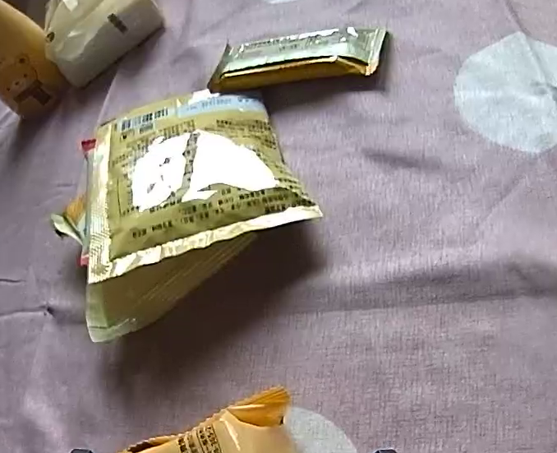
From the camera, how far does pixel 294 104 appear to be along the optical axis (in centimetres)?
24.9

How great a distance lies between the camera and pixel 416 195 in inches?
7.44

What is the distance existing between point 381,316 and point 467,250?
0.04 metres

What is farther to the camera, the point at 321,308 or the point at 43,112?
the point at 43,112

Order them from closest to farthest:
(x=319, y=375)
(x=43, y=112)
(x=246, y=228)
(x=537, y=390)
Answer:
(x=537, y=390)
(x=319, y=375)
(x=246, y=228)
(x=43, y=112)

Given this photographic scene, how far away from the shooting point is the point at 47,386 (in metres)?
0.22

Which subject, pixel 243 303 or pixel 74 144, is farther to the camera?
pixel 74 144

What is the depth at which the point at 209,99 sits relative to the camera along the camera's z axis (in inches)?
10.13

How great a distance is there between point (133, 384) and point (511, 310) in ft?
0.49

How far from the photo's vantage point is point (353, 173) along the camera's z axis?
8.21 inches

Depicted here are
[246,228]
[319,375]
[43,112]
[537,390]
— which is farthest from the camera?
[43,112]

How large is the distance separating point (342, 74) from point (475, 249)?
115 millimetres

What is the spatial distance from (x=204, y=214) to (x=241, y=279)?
0.102 ft

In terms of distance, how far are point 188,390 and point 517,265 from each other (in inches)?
5.07

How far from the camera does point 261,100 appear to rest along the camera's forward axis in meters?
0.26

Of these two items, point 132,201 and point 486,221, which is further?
point 132,201

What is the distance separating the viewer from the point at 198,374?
7.33 inches

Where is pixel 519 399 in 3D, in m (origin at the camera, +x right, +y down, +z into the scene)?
(0.073, 0.047, 0.132)

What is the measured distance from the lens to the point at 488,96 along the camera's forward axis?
0.20 m

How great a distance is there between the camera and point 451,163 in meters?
0.19

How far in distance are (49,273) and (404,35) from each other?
23.2 centimetres

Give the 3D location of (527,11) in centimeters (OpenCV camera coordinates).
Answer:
(12.6, -11.4, 21.9)

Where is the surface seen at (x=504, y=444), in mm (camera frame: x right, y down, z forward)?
(67, 59, 126)
